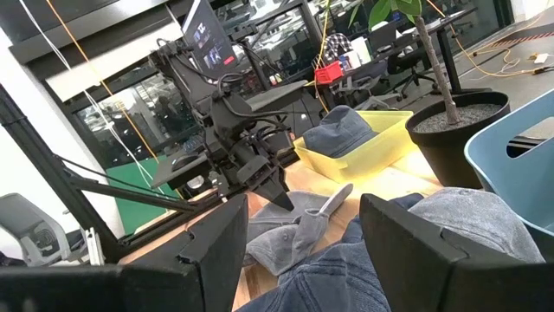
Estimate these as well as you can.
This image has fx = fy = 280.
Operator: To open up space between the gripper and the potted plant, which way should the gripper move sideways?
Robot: left
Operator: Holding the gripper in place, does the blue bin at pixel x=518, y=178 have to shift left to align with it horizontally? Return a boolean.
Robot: true
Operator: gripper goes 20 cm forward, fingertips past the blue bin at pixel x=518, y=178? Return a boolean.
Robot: true
